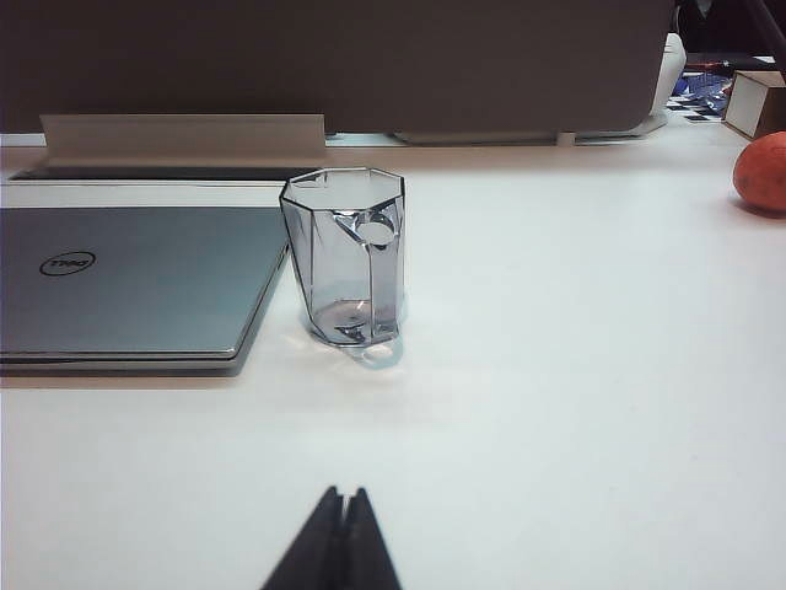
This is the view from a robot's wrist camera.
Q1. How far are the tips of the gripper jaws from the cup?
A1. 9.5 in away.

